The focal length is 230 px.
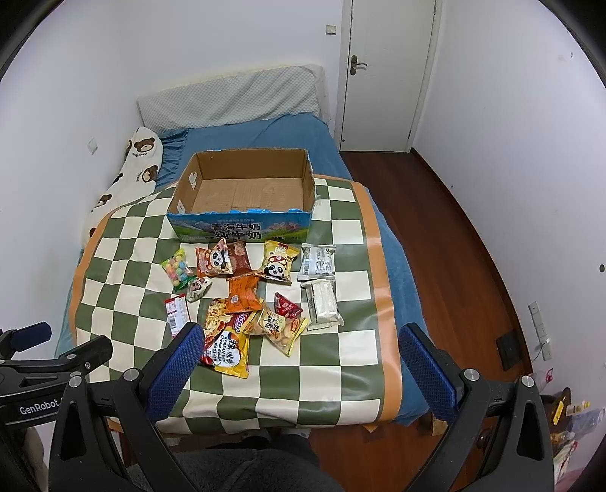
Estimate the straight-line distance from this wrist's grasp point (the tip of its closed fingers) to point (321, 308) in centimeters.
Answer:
37.3

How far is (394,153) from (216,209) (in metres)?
2.162

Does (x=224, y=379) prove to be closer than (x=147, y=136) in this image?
Yes

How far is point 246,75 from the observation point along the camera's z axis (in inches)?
53.22

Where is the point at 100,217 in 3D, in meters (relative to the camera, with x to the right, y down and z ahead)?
(-1.097, -0.206, 0.933)

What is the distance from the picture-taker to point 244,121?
5.301 ft

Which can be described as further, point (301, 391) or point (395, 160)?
point (395, 160)

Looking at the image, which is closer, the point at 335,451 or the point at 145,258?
the point at 145,258

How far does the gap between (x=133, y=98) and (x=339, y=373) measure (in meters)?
2.153

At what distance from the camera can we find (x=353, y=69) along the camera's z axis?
1.424 metres

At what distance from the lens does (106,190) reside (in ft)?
3.453

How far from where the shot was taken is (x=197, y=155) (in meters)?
0.632

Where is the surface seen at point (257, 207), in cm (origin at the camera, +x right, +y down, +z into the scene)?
(-11.9, -13.3, 64.4)

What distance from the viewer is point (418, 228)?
1.600 metres

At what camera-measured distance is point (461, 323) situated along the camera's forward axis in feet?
3.892

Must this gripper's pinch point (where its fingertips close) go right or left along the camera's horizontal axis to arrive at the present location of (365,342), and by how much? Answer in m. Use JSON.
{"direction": "right", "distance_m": 0.138}

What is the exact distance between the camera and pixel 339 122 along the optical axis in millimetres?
1869

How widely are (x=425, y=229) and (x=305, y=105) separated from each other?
4.459 feet

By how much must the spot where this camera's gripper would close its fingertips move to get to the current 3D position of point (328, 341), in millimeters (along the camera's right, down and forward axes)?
(60, 144, 332)

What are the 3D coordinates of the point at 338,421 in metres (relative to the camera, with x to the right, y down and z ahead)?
(0.076, 0.328, 0.373)

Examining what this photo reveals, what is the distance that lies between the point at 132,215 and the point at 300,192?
0.554 meters

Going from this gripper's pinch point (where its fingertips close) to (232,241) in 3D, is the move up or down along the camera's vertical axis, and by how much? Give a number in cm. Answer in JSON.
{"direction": "up", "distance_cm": 7.1}

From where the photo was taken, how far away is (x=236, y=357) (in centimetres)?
43.0

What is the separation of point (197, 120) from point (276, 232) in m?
1.619

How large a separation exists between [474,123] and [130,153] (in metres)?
2.512

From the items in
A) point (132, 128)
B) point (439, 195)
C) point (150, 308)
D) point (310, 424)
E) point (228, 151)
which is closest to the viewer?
point (310, 424)

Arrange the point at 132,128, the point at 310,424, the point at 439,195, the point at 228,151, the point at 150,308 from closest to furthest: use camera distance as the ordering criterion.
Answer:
1. the point at 310,424
2. the point at 150,308
3. the point at 228,151
4. the point at 132,128
5. the point at 439,195
